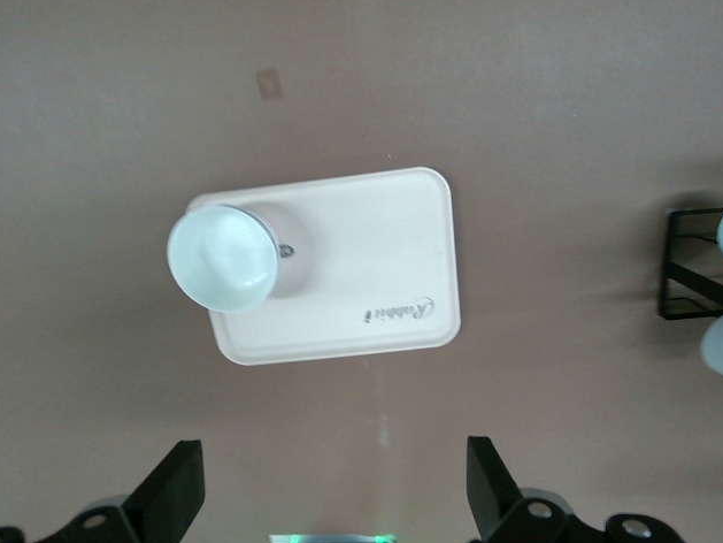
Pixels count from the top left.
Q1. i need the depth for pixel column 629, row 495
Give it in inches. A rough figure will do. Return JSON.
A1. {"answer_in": 25}

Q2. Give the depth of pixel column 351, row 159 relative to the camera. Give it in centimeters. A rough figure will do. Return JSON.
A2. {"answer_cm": 50}

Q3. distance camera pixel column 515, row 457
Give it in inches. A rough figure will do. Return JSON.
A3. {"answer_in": 24}

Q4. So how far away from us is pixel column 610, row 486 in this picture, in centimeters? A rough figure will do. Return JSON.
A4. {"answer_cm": 62}

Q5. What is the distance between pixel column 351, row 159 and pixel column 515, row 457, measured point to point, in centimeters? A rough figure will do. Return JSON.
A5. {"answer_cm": 46}

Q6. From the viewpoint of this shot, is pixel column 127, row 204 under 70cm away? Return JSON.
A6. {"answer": true}

